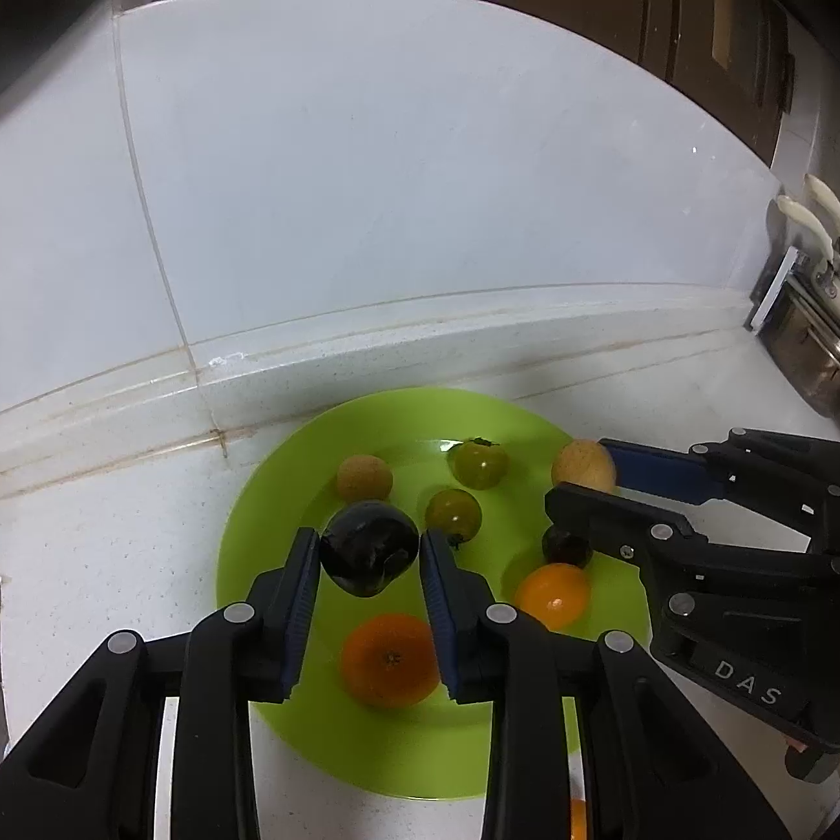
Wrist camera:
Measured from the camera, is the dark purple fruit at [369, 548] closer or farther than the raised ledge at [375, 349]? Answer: closer
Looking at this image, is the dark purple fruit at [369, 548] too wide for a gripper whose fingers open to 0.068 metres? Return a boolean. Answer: false
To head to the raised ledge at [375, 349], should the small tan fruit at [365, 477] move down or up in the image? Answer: up
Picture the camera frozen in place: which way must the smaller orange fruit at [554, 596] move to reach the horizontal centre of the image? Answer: left
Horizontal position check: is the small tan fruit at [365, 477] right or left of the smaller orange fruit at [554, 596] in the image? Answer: left
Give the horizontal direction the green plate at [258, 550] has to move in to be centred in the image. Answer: right
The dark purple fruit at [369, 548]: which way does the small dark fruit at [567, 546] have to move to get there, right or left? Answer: left
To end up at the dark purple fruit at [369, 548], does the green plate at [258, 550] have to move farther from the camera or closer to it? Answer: closer
